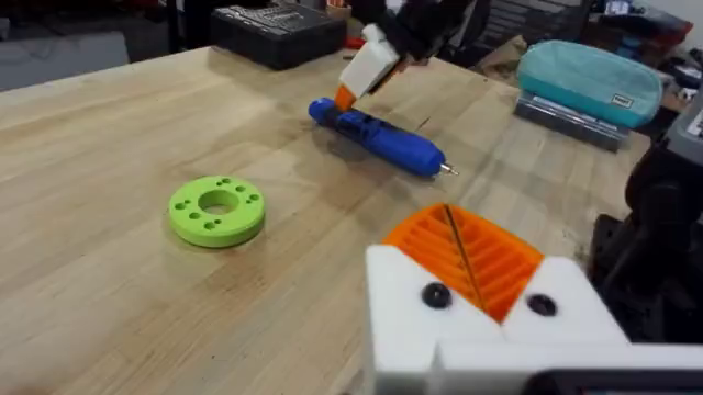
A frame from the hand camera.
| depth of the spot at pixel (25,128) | 45.4 centimetres |
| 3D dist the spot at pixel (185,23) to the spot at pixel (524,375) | 284.9 centimetres |
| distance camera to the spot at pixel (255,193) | 40.5 centimetres |
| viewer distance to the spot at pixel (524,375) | 8.3 centimetres |
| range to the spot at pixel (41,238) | 34.1 centimetres |
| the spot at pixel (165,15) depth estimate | 324.1 centimetres |
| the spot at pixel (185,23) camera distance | 247.5 centimetres |
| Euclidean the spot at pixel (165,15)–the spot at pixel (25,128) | 332.4 centimetres |
